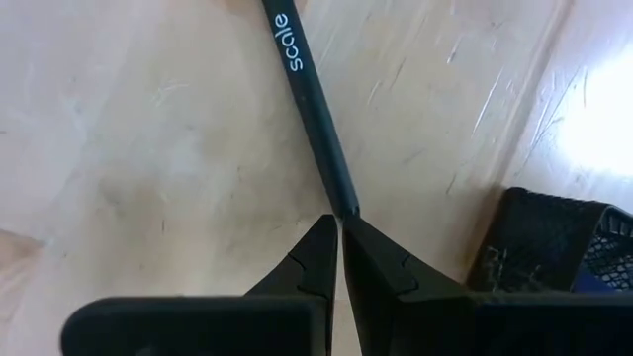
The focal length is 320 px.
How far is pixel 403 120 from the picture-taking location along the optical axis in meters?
0.123

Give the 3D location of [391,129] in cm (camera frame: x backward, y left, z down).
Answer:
(-12.2, -2.9, -1.8)

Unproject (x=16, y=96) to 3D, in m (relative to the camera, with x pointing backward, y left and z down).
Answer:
(-0.095, 0.089, -0.024)

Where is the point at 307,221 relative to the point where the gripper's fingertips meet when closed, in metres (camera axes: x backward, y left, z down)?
(-0.009, 0.013, -0.002)

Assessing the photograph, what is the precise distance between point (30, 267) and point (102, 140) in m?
0.046

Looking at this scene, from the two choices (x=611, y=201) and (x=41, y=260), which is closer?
(x=41, y=260)

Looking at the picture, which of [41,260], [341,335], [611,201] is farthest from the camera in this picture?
[611,201]

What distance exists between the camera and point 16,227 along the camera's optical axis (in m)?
0.098

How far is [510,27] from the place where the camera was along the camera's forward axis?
5.11 inches

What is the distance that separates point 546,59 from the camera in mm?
135

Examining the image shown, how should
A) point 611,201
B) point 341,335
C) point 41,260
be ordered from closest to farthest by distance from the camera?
point 41,260 → point 341,335 → point 611,201

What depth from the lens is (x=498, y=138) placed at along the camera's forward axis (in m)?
0.134

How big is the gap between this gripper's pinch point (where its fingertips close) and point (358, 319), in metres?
0.031

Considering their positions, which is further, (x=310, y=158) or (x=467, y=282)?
(x=467, y=282)

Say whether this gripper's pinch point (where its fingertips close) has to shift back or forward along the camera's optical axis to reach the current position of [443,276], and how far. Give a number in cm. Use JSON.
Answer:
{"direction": "back", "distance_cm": 4.5}

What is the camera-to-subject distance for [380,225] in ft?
0.411

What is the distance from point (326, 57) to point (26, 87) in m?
0.094

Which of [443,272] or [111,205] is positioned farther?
[443,272]

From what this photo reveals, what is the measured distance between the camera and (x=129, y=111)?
0.334 ft

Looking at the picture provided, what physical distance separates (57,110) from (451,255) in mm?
151

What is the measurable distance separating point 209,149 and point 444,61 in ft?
0.311

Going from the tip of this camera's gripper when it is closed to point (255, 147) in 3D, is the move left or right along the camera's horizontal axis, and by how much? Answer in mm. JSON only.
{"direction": "left", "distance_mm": 31}

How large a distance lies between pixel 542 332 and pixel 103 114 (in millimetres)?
119

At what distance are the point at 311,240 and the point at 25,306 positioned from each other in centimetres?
9.5

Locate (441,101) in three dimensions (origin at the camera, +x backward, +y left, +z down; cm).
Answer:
(-12.6, -5.0, -2.9)

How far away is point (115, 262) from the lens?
10.5cm

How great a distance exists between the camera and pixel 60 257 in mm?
101
